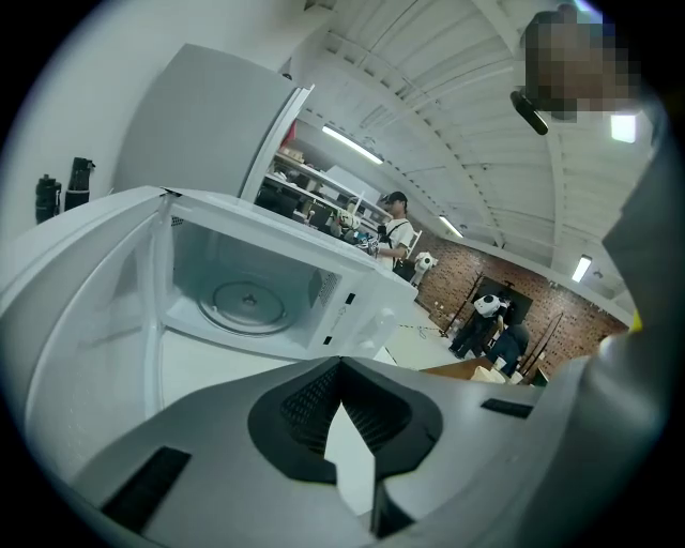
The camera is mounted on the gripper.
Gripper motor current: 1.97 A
**If I'm looking through this camera, how far away is pixel (486, 253)?**
approx. 3.60 m

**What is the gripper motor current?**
1.97 A

**Is the distance from the camera to the turntable at (247, 304) smaller than the distance from the camera to pixel (431, 329)? (Y/N)**
Y

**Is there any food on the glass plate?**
No, it's empty.

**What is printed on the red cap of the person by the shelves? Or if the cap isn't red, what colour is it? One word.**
Black

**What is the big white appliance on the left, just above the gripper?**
It is a microwave oven.

